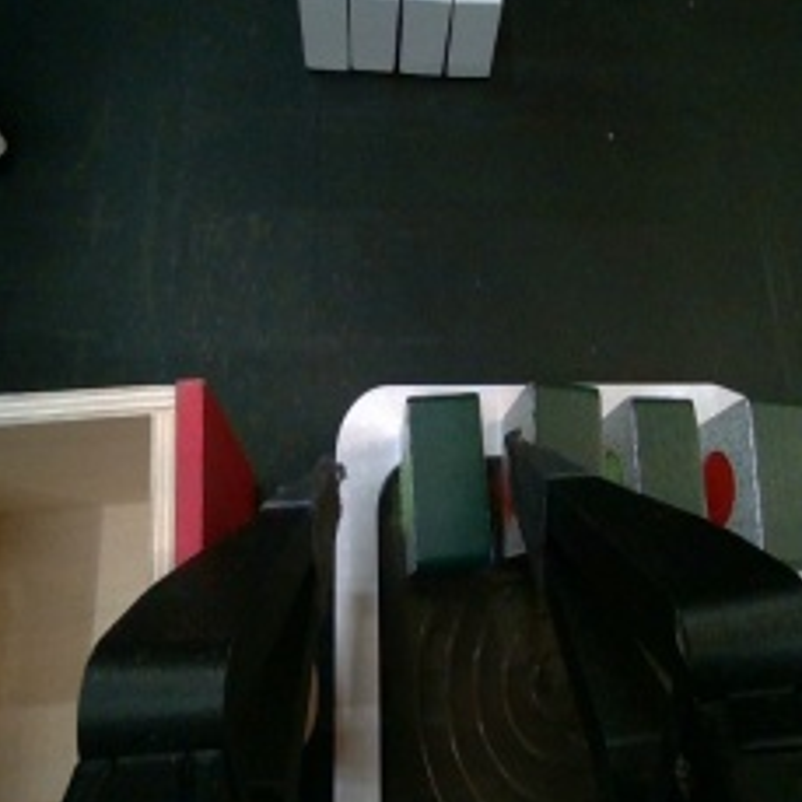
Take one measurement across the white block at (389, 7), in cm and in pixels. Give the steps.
Actual span ≈ 8.8 cm
Opposite edges: (299, 7), (502, 7)
Apparent span = 502 − 299 = 203 px
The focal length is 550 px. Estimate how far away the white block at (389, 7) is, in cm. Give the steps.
Distance from the camera = focal length × actual span ÷ apparent span = 550 × 8.8 ÷ 203 = 23.8 cm
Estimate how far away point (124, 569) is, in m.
0.191
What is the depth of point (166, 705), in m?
0.069
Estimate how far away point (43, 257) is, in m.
0.227
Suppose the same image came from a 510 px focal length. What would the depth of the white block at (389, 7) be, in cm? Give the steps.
Distance from the camera = focal length × actual span ÷ apparent span = 510 × 8.8 ÷ 203 = 22.1 cm
